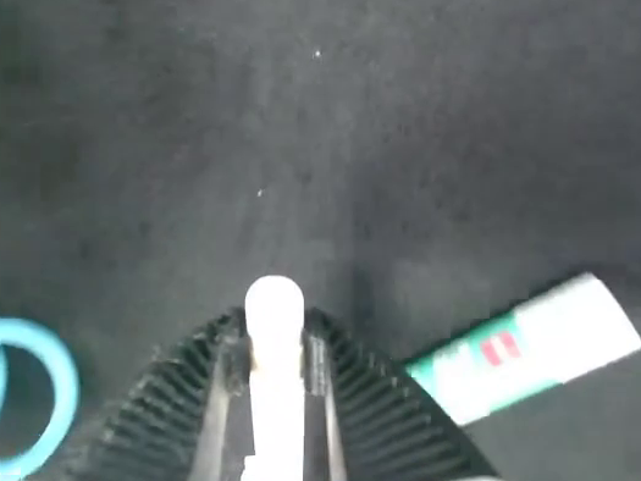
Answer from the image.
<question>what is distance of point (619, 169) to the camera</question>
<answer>Around 13.1 cm.</answer>
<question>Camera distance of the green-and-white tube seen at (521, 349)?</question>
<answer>Around 14.3 cm.</answer>
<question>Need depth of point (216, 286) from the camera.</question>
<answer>Around 15.4 cm.</answer>
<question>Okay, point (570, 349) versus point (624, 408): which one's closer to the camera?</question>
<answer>Point (570, 349).</answer>
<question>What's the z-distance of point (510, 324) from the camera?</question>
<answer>Around 14.6 cm.</answer>
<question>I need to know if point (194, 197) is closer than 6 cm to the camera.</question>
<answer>No.</answer>
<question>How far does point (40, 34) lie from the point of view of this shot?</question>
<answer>Around 12.2 cm.</answer>
